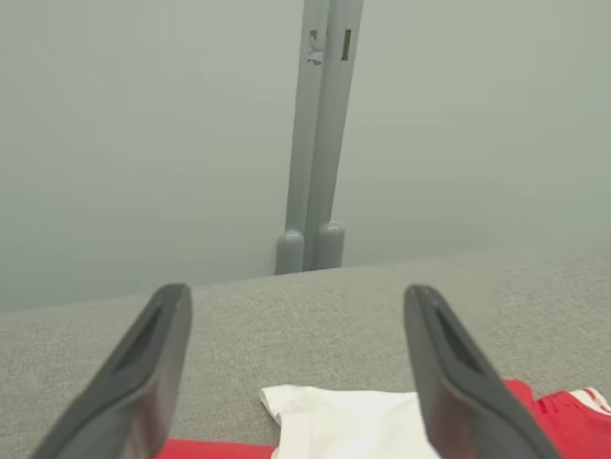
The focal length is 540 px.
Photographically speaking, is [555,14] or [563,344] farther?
[555,14]

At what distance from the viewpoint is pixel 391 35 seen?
0.68 metres

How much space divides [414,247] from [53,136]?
55.2cm

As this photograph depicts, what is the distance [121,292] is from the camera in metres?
0.71

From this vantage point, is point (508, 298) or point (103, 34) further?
point (103, 34)

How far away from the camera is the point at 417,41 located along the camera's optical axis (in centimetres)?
69.7

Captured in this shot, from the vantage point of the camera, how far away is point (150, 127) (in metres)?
0.62

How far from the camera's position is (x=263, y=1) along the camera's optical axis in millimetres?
602

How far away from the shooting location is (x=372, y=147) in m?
0.75

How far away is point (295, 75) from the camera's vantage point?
0.66 metres

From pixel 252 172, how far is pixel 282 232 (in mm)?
105

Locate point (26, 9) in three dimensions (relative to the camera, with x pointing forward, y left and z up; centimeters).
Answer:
(52.0, 27.1, 21.4)

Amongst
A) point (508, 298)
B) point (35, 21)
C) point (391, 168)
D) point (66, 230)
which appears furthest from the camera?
point (391, 168)

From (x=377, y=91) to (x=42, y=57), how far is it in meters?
0.40

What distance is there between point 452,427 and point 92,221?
63.5 cm

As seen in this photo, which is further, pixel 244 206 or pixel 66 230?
pixel 244 206

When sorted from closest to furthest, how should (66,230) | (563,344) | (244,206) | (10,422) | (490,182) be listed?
(10,422), (563,344), (66,230), (244,206), (490,182)

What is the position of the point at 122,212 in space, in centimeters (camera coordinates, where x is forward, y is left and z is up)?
(65.5, 22.7, 2.1)

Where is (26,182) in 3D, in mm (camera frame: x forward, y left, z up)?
(597, 317, 53)

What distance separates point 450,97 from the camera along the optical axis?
0.76 m

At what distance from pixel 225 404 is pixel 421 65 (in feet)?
1.82

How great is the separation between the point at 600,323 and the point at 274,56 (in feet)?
1.44

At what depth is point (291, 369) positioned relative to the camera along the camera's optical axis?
1.098ft
